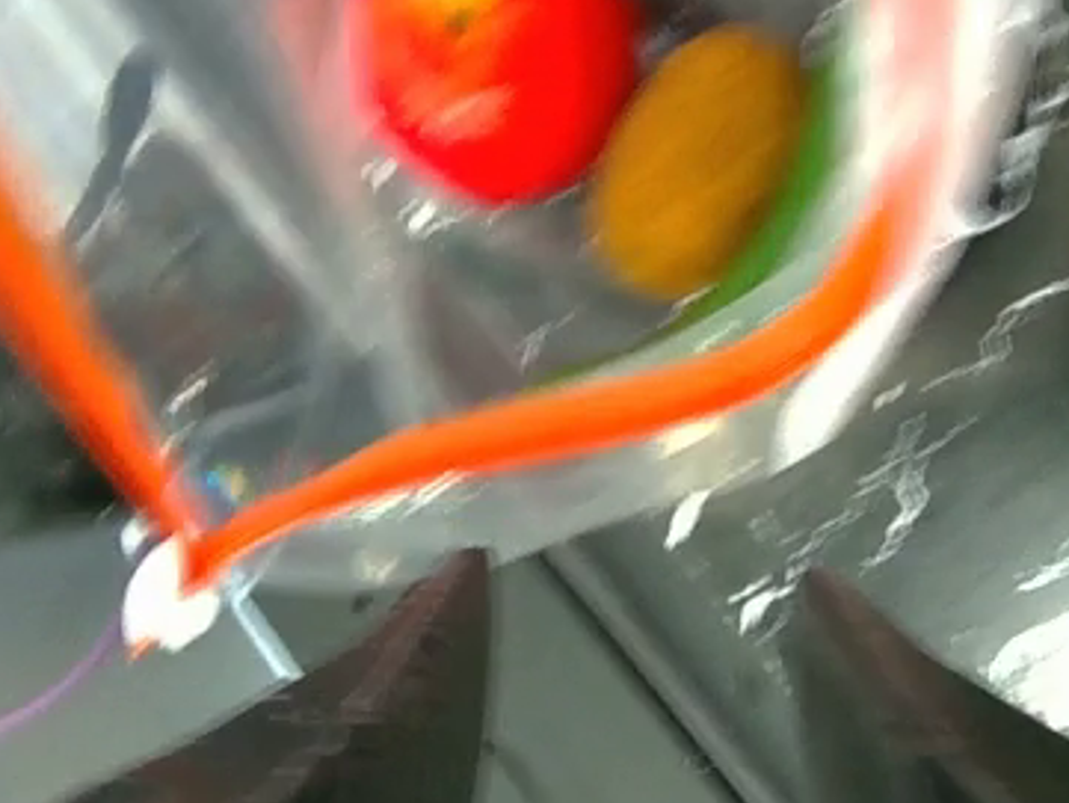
Would a person facing the camera see the red fruit seen at column 472, row 45 to the right of the brown kiwi seen at column 694, row 158?

yes

If the brown kiwi seen at column 694, row 158 and the red fruit seen at column 472, row 45 were accidentally swapped, on which side of the brown kiwi seen at column 694, row 158 would the red fruit seen at column 472, row 45 then be, right or left?

right

